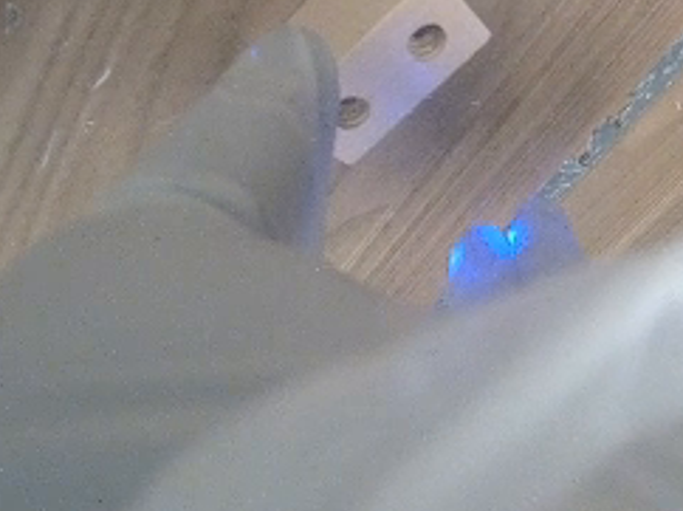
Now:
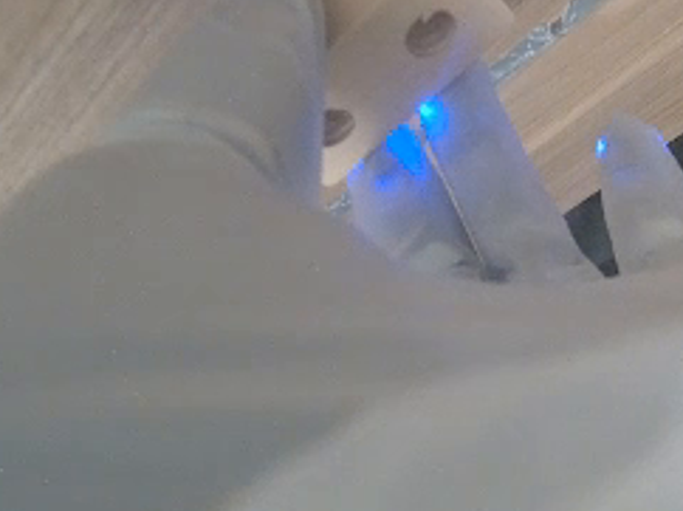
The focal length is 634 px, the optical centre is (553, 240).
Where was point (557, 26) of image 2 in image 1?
[585, 158]
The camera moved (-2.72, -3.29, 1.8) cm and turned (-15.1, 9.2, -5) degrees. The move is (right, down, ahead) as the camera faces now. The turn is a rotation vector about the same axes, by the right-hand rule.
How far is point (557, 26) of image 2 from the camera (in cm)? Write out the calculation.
Same point in image 1: (585, 158)
Lens distortion: small, but non-square pixels can throw off triangulation
Depth by eye ≈ 27.3 cm
